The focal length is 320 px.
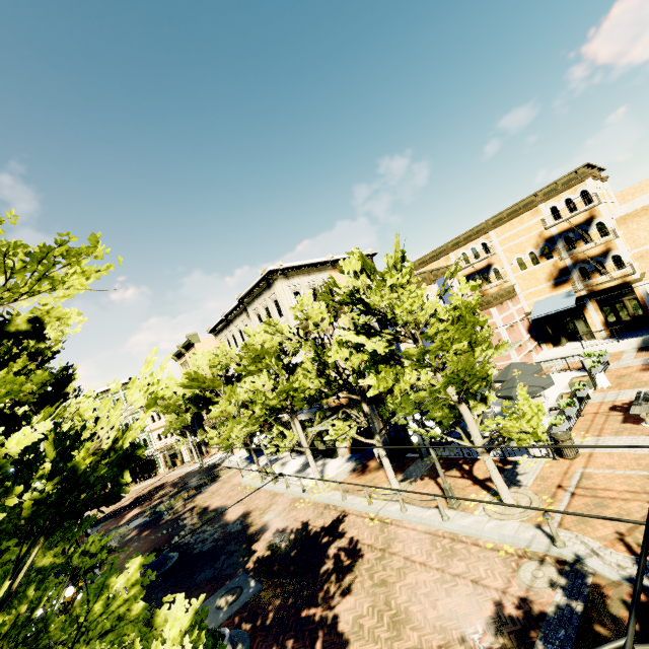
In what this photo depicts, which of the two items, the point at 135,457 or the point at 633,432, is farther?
the point at 633,432

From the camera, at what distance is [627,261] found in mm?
21922

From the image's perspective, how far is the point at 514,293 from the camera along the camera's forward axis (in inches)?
1068

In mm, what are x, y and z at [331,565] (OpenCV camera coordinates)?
(243, 8889, 11977)

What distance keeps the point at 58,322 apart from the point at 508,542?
27.3 meters

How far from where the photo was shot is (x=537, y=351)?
1056 inches

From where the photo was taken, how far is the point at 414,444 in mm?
17344

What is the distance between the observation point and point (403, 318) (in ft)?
33.0

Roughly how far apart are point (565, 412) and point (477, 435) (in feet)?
25.7

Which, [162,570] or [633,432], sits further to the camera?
[162,570]

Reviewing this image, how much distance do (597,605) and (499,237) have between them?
85.5ft

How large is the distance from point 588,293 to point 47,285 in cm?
3024

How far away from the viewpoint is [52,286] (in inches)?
171

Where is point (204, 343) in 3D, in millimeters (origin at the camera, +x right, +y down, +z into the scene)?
(-14836, 2316, 40062)

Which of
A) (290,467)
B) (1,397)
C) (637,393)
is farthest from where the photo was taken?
(290,467)

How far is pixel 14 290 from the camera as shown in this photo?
3984mm

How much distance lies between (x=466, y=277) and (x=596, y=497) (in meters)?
23.2

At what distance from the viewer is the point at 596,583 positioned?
7555 millimetres

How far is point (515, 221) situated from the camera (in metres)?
26.4

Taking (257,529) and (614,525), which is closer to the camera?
(614,525)

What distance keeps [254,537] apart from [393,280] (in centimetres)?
1514

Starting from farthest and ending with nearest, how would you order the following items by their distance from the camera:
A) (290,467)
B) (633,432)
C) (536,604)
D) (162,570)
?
(290,467)
(162,570)
(633,432)
(536,604)

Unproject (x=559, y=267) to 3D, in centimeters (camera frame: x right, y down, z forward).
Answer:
(1804, -440, 2494)
